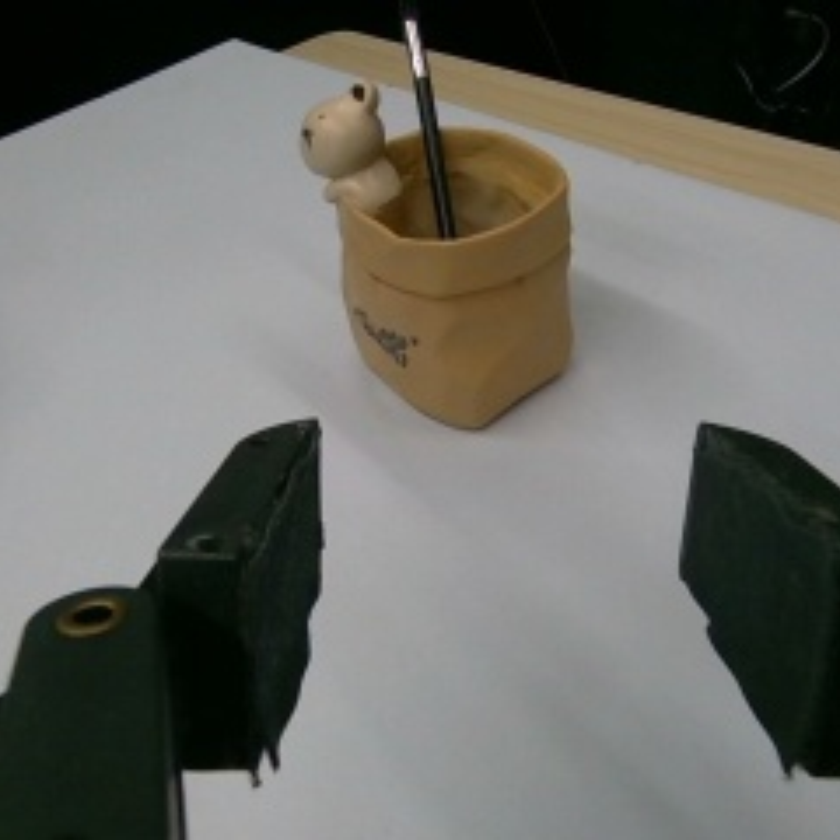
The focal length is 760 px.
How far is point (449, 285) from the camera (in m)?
0.225
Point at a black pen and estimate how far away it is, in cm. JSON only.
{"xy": [425, 103], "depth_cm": 25.9}
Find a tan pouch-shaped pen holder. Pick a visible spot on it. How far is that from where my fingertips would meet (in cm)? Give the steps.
Where the fingertips would meet: at (489, 464), depth ≈ 11.2 cm
Tan pouch-shaped pen holder: at (460, 292), depth ≈ 22.6 cm
Ahead = object depth - fingertip depth = 22.6 - 11.2 = 11.4 cm
Right of the fingertips ≈ 0.0 cm
Down from the fingertips ≈ -4.4 cm
Total distance = √(ahead² + right² + down²) = √(11.4² + 0.0² + (-4.4)²) = 12.2 cm
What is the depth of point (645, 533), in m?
0.225
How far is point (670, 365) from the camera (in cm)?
27.6
